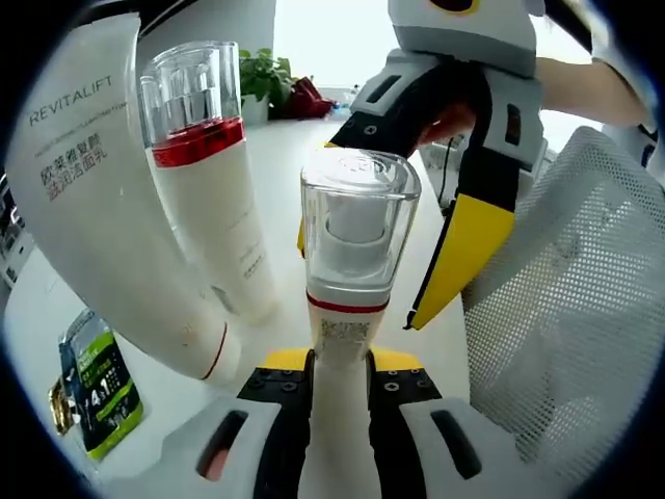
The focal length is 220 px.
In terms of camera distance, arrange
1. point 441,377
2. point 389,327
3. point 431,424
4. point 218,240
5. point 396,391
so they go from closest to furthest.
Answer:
point 431,424, point 396,391, point 218,240, point 441,377, point 389,327

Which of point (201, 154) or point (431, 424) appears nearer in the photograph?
point (431, 424)

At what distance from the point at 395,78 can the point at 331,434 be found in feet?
0.645

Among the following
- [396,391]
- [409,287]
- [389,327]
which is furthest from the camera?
[409,287]

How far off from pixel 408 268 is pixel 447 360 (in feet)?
0.293

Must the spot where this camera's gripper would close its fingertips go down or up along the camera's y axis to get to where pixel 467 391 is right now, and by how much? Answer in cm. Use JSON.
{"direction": "down", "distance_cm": 4.6}

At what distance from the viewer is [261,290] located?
5.23 inches

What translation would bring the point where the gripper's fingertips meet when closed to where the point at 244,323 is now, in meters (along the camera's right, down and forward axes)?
(-0.064, 0.003, 0.019)

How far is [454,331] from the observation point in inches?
5.69

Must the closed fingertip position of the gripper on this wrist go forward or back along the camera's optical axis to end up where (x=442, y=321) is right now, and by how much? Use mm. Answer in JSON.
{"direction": "forward", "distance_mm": 27}

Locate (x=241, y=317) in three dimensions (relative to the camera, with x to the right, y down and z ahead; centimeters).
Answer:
(-6.6, 4.7, 13.7)

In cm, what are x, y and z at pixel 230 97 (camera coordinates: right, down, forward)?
(-4.6, -6.6, 7.0)

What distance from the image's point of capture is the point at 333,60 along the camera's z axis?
5.181 ft

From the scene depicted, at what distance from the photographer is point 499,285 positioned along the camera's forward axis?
153 mm

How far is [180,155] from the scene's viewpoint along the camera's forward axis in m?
0.062

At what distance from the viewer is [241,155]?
0.085 metres

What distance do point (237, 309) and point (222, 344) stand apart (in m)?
0.030

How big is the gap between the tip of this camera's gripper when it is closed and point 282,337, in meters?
0.039

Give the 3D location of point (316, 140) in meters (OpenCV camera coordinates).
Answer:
(-0.051, -0.267, 0.494)

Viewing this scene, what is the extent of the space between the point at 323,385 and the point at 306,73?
248.4cm

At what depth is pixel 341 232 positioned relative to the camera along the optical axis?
5.1 cm

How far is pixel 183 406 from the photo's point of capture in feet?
0.291

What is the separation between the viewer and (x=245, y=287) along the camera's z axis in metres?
0.119

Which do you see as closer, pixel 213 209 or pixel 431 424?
pixel 431 424

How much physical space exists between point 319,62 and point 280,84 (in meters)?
1.638

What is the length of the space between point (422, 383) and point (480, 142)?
9.6cm

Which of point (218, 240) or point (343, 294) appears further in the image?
point (218, 240)
